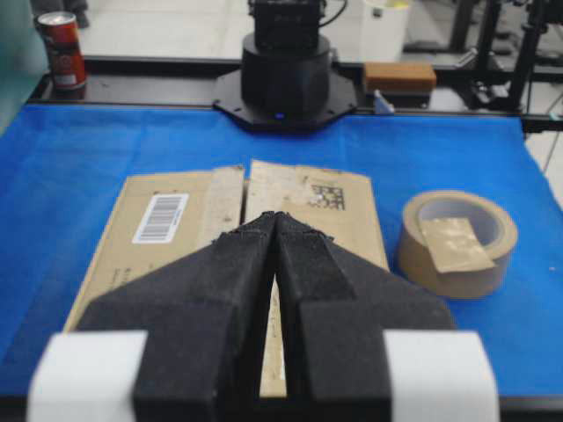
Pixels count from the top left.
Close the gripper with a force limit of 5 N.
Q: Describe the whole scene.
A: A two-fingered dark gripper with pale patches points at a flat brown cardboard box on a blue work surface. A roll of brown tape sits to the right of the box. Behind them are a black robot base, a red can and an orange-brown block.
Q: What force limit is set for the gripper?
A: 5 N
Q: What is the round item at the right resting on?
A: The roll of tape is resting on the blue surface.
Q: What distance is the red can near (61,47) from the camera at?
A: The red can near (61,47) has a depth from the camera of 827 mm.
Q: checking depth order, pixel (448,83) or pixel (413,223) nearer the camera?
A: Looking at pixel (448,83) and pixel (413,223), what sits nearer the lens is pixel (413,223).
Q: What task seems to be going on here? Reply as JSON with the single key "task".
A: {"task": "closing or taping a cardboard box"}
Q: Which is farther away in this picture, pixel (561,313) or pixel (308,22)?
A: From the camera's viewpoint, the farther of pixel (561,313) and pixel (308,22) is pixel (308,22).
